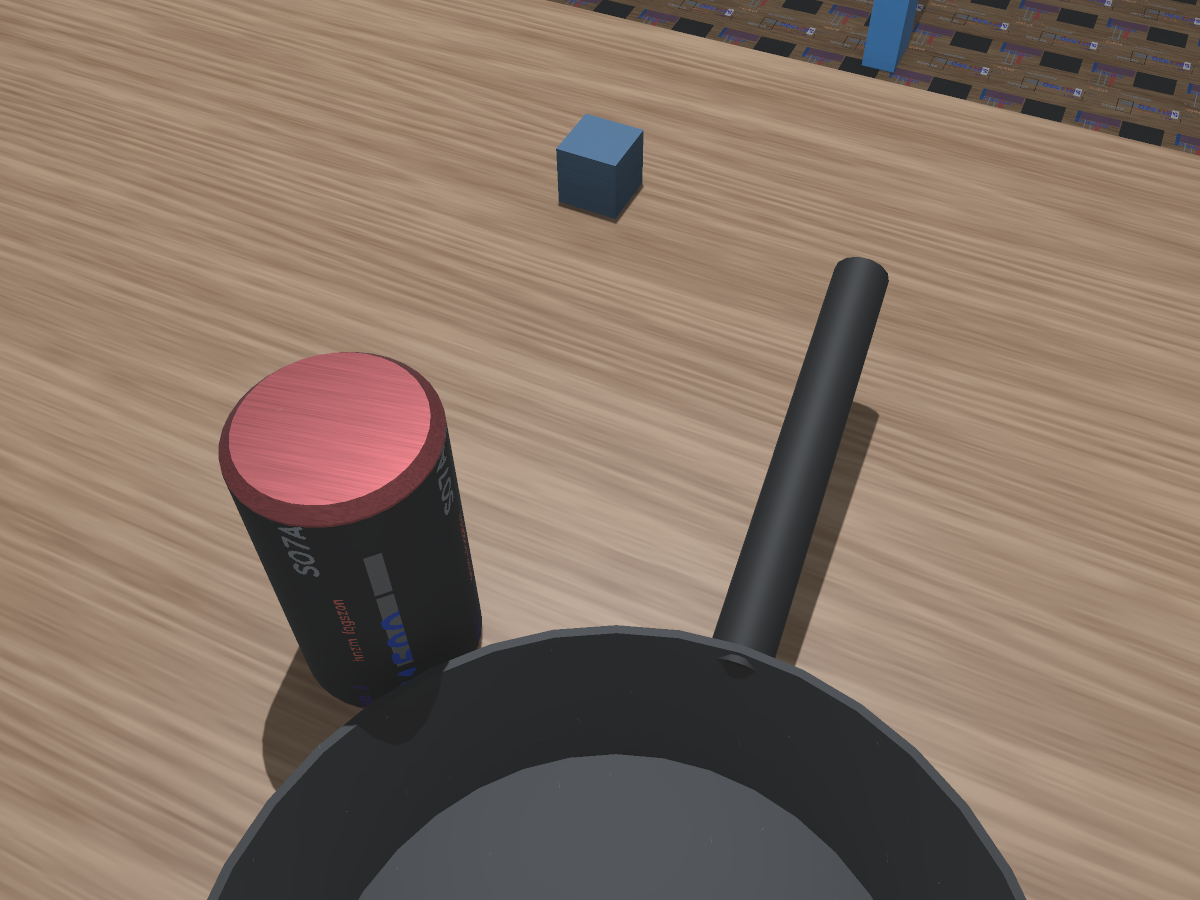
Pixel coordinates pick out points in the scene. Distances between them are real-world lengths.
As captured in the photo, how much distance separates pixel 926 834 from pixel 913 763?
2.1 cm

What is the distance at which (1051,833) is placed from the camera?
36.9 centimetres

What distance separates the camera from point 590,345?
512mm

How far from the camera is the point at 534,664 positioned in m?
0.368

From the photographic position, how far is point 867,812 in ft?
1.154

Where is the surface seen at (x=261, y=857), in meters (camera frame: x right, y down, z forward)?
(-0.099, 0.120, 0.327)

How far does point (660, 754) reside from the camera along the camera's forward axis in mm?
382

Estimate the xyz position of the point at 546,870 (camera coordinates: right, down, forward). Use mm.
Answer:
(-17, 135, 359)

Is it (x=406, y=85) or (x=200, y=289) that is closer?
(x=200, y=289)

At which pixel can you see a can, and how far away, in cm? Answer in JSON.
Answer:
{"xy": [356, 518], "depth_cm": 30.7}

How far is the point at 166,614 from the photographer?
0.425 metres

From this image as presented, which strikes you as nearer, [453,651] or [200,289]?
[453,651]

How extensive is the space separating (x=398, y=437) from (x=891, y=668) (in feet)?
0.669

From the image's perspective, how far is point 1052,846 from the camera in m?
0.366

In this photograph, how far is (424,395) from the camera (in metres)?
0.330

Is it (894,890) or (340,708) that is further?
(340,708)

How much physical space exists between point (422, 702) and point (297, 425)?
100mm

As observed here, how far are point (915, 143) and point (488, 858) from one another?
0.437 m
